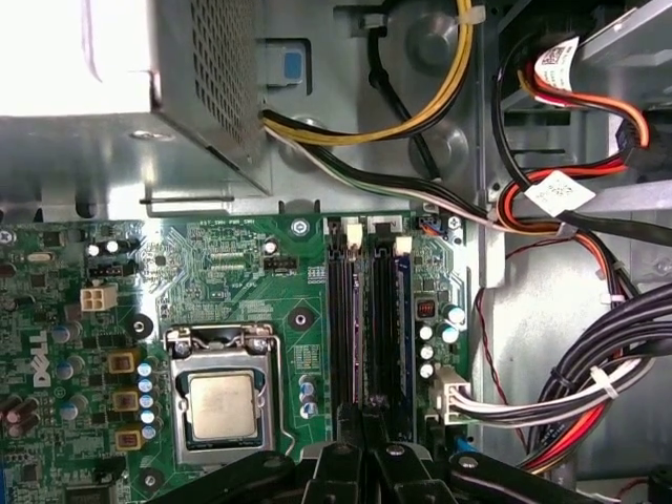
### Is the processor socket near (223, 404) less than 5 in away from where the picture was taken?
No.

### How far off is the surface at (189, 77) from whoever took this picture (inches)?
I'd say 2.6 in.

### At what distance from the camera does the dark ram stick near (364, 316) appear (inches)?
Somewhere near 7.5 in.

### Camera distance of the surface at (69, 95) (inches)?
About 2.0 in.

